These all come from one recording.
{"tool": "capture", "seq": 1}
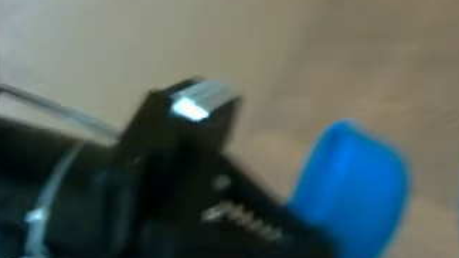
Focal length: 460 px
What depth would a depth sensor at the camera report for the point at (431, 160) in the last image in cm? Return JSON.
{"value_cm": 51.3}

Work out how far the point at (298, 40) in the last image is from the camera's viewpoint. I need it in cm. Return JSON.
{"value_cm": 102.4}

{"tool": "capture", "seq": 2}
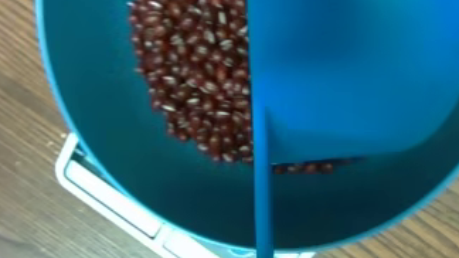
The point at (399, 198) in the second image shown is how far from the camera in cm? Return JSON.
{"value_cm": 16.1}

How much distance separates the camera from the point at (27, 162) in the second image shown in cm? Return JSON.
{"value_cm": 30.7}

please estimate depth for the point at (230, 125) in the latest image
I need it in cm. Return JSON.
{"value_cm": 21.2}

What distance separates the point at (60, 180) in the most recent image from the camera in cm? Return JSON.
{"value_cm": 28.6}

